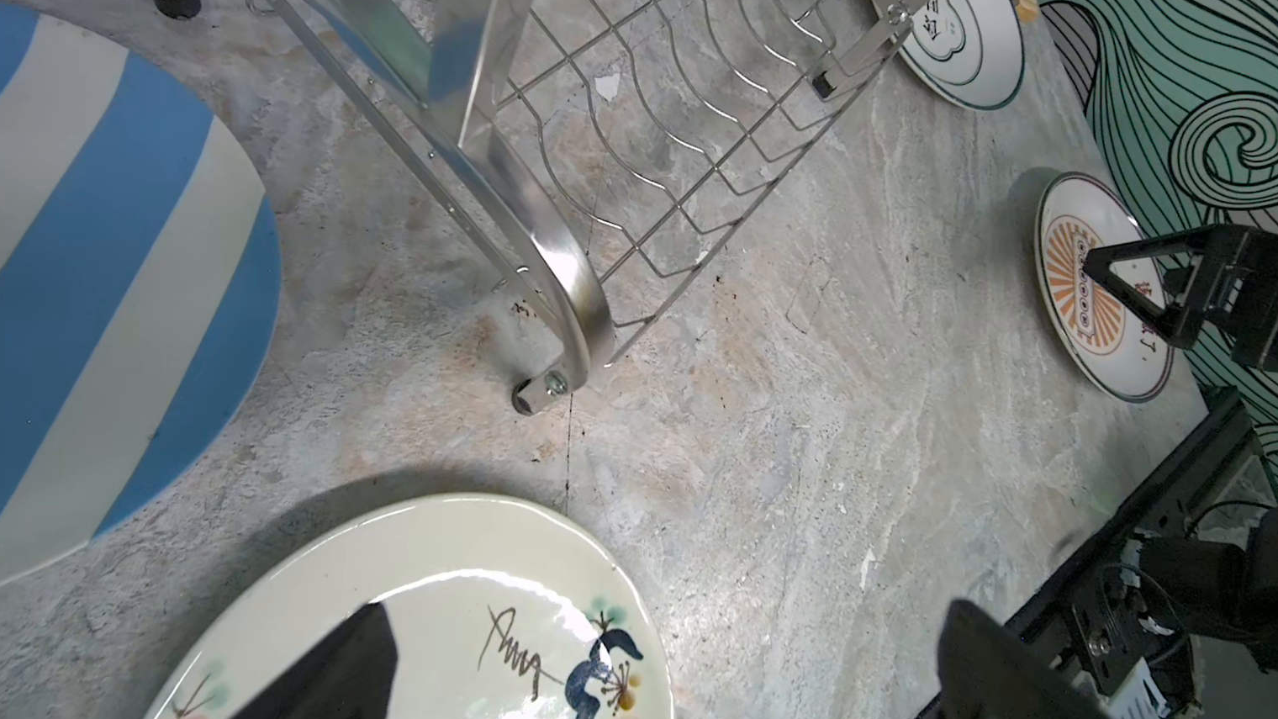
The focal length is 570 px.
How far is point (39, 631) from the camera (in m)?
0.190
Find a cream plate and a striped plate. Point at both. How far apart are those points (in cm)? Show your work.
Cream plate: pixel (1084, 218), depth: about 54.3 cm
Striped plate: pixel (75, 250), depth: about 21.4 cm
Difference across the image: about 62.6 cm
Depth difference = 54.3 - 21.4 = 32.9 cm
Distance = sqrt(difference across the image^2 + depth difference^2) = sqrt(62.6^2 + 32.9^2) = 70.7 cm
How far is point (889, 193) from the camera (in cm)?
43.8
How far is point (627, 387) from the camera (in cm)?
30.4
